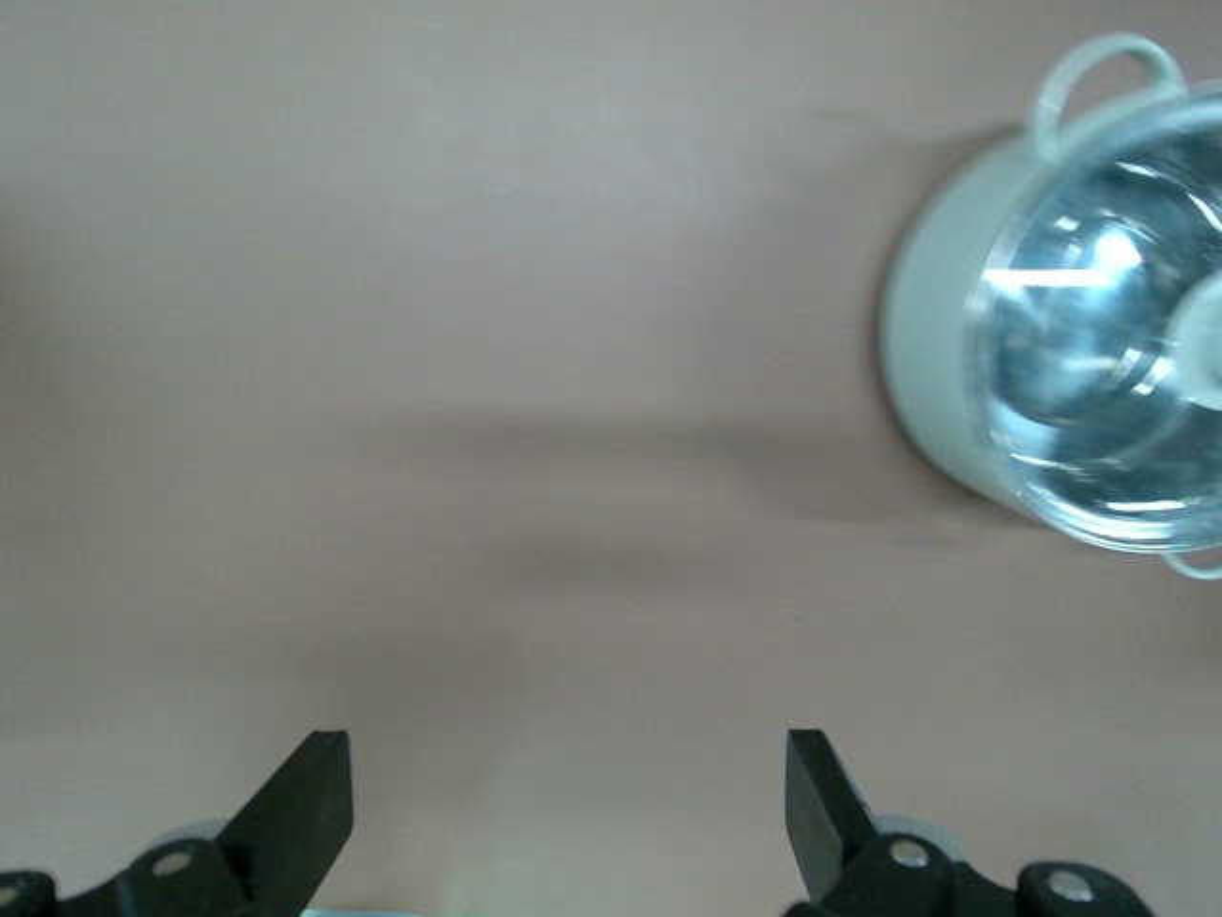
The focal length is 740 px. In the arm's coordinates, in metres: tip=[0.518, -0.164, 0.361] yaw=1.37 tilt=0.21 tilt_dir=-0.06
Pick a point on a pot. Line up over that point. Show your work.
Pot: at (1051, 325)
Where the gripper would land: (585, 402)
Gap right in the image ≈ 0.297 m
Gap up in the image ≈ 0.053 m
Image right, in the arm's axes = (cos(yaw), sin(yaw)) = (cos(1.37), sin(1.37)) = (0.199, 0.980)
Image up, in the arm's axes = (-sin(yaw), cos(yaw)) = (-0.980, 0.199)
Move = gap right · image right + gap up · image up = 0.297 · (0.199, 0.980) + 0.053 · (-0.980, 0.199) = (0.007, 0.302) m
Goal = tip + move = (0.518, -0.164) + (0.007, 0.302) = (0.525, 0.138) m
Length of the move = √(0.007² + 0.302²) = 0.302 m
Lined up to begin with (within 0.02 m)? 0.302 ≥ 0.02, so no
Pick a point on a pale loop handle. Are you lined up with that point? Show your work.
Pale loop handle: at (1054, 142)
Where the gripper would land: (585, 402)
Gap right in the image ≈ 0.256 m
Gap up in the image ≈ 0.156 m
Image right, in the arm's axes = (cos(yaw), sin(yaw)) = (cos(1.37), sin(1.37)) = (0.199, 0.980)
Image up, in the arm's axes = (-sin(yaw), cos(yaw)) = (-0.980, 0.199)
Move = gap right · image right + gap up · image up = 0.256 · (0.199, 0.980) + 0.156 · (-0.980, 0.199) = (-0.102, 0.282) m
Goal = tip + move = (0.518, -0.164) + (-0.102, 0.282) = (0.416, 0.118) m
Length of the move = √((-0.102)² + 0.282²) = 0.300 m
Lined up (within 0.02 m)? 0.300 ≥ 0.02, so no
